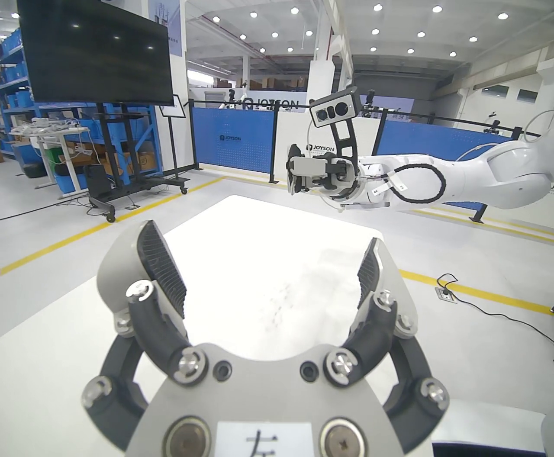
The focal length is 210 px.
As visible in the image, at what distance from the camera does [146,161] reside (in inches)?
104.95

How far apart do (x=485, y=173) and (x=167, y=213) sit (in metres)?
2.286

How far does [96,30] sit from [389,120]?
3068mm

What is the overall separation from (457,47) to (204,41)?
22.629 ft

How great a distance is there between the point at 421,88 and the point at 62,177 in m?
8.949

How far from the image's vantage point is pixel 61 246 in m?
1.552

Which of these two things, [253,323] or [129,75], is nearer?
[253,323]

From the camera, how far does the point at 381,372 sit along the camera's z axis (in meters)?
0.298

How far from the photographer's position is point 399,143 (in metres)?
2.548

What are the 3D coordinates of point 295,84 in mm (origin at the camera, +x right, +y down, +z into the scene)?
(851, -4731, 6634)

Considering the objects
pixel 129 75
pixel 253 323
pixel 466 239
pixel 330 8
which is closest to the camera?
pixel 253 323

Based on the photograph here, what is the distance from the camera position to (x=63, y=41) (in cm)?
129.4

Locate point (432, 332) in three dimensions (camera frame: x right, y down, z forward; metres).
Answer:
(0.937, 0.595, 1.129)

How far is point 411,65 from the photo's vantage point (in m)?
5.857

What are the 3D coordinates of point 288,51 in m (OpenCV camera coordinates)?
(0.592, -5.417, 6.065)

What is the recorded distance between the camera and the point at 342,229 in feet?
2.297

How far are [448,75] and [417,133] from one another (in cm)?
592.7

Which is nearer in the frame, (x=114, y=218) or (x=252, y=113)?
(x=114, y=218)

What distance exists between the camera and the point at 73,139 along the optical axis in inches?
90.53

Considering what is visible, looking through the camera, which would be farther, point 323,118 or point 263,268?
point 263,268

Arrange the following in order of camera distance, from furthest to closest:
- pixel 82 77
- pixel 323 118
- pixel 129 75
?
pixel 129 75, pixel 82 77, pixel 323 118

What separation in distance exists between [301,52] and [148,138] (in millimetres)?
5937

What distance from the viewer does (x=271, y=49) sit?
20.235 feet
